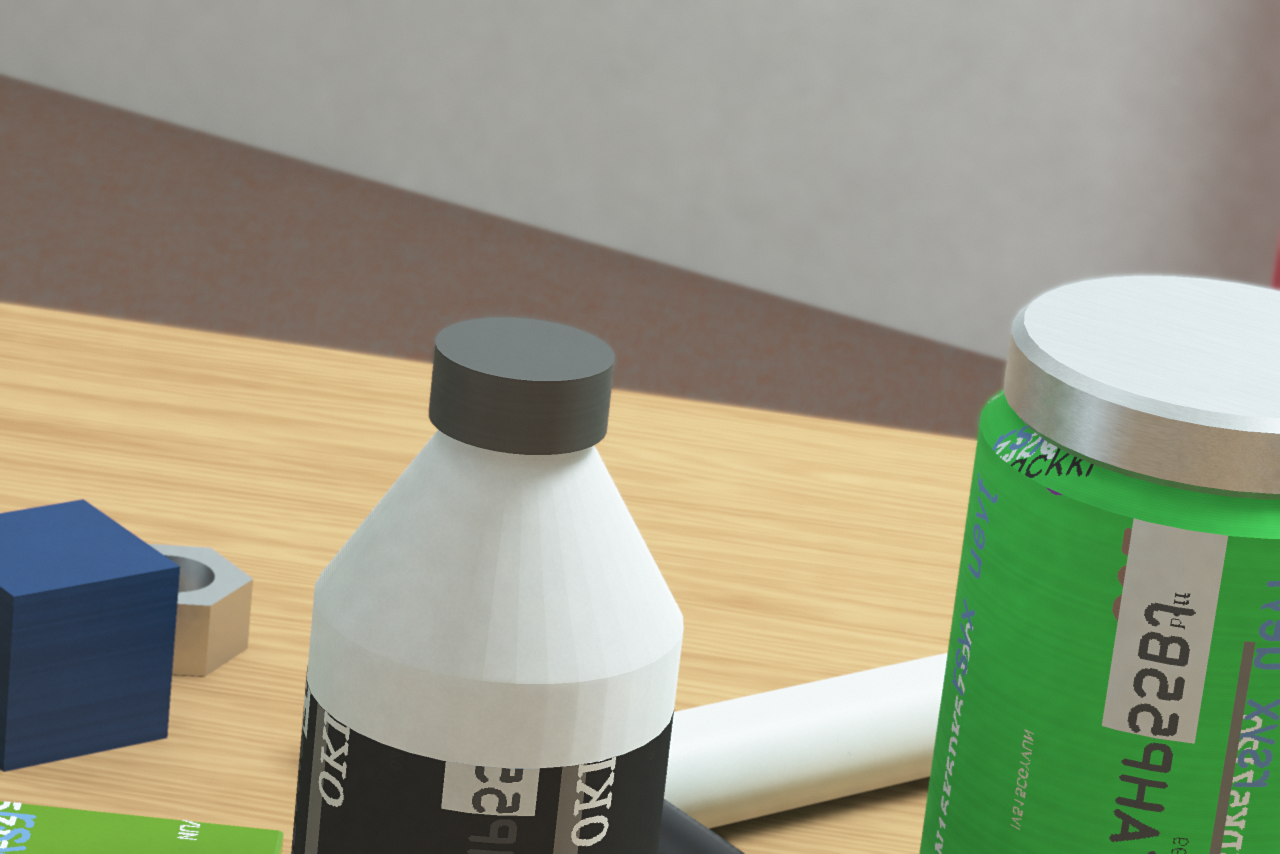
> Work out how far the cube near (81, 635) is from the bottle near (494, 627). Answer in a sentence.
The distance from the cube near (81, 635) to the bottle near (494, 627) is 21.1 cm.
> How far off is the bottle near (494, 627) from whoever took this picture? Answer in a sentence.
The bottle near (494, 627) lies at roughly 75.6 cm from the camera.
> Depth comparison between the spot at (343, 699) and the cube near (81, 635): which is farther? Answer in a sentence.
Comparing the spot at (343, 699) with the cube near (81, 635), the object at greater depth is the cube near (81, 635).
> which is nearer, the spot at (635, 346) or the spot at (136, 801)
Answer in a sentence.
Between the spot at (136, 801) and the spot at (635, 346), the nearer to the camera turns out to be the spot at (136, 801).
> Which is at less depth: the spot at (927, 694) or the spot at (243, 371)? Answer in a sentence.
Comparing how far the spot at (927, 694) and the spot at (243, 371) are from the camera, the nearer is the spot at (927, 694).
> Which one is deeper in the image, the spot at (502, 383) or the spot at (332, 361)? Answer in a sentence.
Checking the spot at (332, 361) against the spot at (502, 383), the farther from the camera turns out to be the spot at (332, 361).
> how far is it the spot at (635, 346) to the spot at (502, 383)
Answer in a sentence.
The estimated distance from the spot at (502, 383) to the spot at (635, 346) is 250.1 cm.
